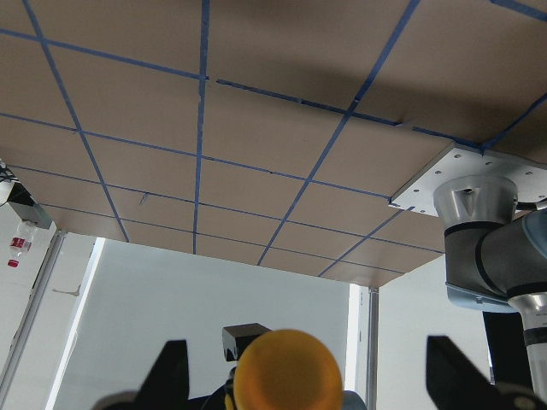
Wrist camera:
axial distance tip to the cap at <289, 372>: 10 millimeters
